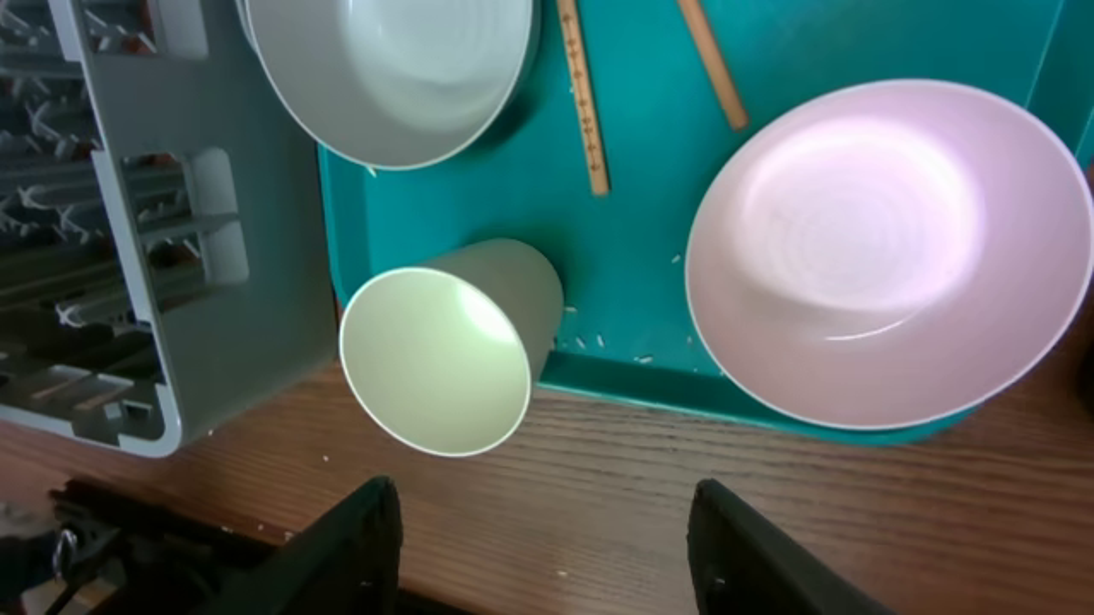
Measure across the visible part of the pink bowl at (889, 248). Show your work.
Actual span ≈ 11.7 cm
Opposite edges: (889, 81), (889, 427)
Span in pixels = 427 − 81 = 346 px
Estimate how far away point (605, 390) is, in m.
0.265
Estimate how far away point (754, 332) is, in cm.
22.8
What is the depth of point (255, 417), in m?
0.366
